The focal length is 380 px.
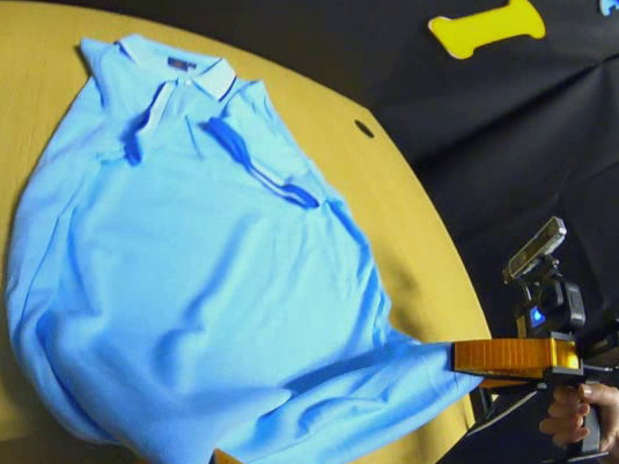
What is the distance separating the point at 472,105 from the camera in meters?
0.88

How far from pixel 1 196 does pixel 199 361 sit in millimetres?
178

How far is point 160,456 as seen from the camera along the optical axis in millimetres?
101

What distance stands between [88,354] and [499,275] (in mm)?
949

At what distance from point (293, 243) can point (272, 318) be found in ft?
0.31

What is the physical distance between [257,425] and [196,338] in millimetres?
73

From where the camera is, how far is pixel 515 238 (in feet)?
2.86

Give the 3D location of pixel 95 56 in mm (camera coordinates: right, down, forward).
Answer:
(-215, -239, 329)

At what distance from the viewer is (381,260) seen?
468 mm

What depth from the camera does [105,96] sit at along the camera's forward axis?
296mm

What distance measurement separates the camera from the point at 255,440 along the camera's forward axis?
154 millimetres

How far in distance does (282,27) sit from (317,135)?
0.25 metres

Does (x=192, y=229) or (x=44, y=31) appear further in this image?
(x=44, y=31)

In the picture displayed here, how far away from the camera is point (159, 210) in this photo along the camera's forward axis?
26.1cm

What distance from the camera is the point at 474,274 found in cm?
92.4

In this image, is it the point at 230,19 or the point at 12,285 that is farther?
the point at 230,19

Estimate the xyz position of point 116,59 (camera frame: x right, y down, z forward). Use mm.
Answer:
(-200, -239, 351)

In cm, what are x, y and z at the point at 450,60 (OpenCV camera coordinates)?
(35.3, -44.8, 72.6)

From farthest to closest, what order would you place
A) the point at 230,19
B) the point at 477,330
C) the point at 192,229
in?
the point at 477,330
the point at 230,19
the point at 192,229

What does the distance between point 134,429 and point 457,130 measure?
1.06 meters

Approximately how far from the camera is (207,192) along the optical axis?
12.16 inches

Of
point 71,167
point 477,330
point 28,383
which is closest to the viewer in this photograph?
point 28,383
